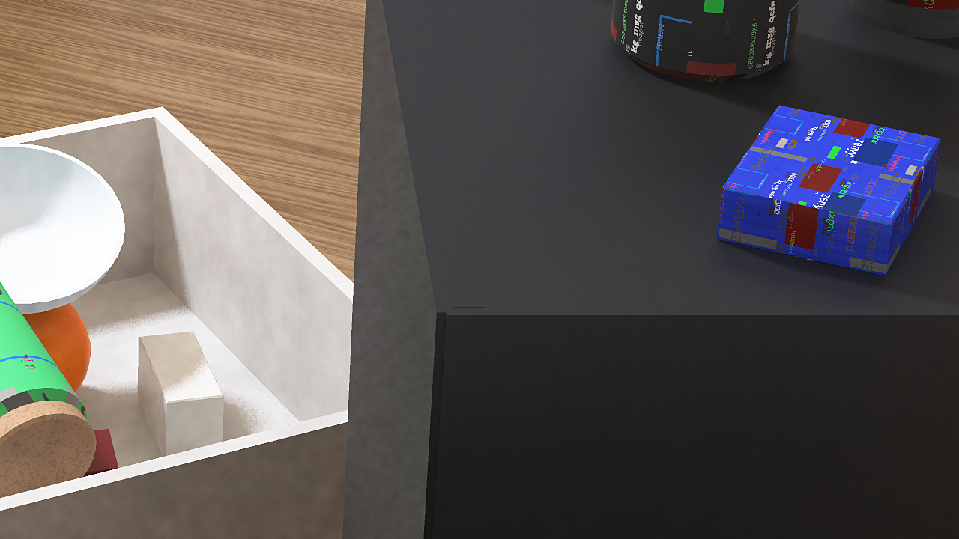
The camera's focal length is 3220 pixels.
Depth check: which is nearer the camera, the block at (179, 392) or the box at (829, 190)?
The box.
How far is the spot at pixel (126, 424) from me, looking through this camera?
1.99 m.
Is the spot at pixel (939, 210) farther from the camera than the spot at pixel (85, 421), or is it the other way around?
The spot at pixel (85, 421).
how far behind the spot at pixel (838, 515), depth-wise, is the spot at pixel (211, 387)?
0.64 m.
